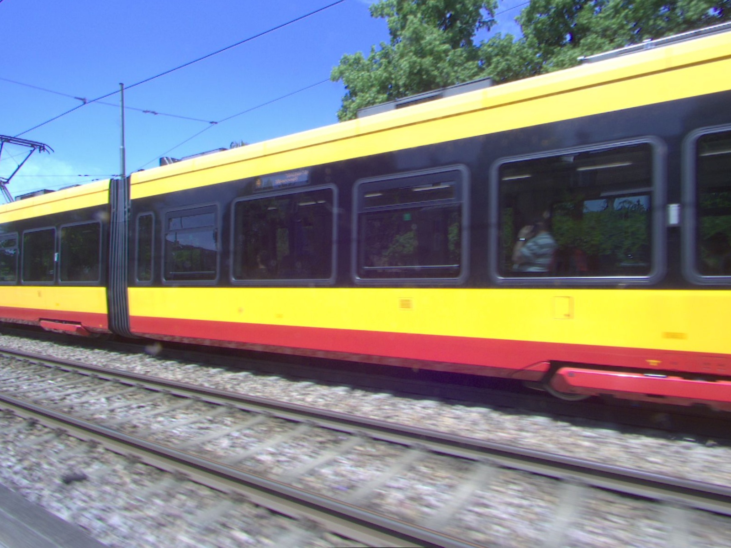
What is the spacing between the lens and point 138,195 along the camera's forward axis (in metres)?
8.62

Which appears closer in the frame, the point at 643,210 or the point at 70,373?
the point at 643,210

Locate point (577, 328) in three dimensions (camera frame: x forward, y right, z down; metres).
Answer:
(4.26, 2.04, 0.51)

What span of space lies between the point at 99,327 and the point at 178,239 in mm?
3111

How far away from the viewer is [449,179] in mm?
4987

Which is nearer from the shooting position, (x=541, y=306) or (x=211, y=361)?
(x=541, y=306)

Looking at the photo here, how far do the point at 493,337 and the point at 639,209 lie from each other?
1792 millimetres

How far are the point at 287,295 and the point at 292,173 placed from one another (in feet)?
5.56

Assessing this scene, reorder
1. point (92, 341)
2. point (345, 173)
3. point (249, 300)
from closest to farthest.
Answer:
point (345, 173)
point (249, 300)
point (92, 341)

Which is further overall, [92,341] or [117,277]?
[92,341]

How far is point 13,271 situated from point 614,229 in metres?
13.7

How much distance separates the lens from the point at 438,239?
7001 mm

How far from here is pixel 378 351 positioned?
5.51m

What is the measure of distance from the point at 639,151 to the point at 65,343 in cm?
1197

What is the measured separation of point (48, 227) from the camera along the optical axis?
10.7 meters

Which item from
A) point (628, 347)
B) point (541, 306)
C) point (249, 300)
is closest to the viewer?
point (628, 347)

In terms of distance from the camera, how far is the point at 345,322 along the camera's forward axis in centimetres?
577

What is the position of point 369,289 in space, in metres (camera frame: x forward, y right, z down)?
(5.57, 0.06, 0.19)

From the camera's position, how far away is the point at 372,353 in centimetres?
555

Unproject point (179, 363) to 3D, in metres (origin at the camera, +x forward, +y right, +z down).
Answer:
(8.20, -3.36, 1.56)

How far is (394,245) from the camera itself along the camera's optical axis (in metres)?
5.45

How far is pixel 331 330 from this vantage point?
19.3 ft

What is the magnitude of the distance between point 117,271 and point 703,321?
9.09 m
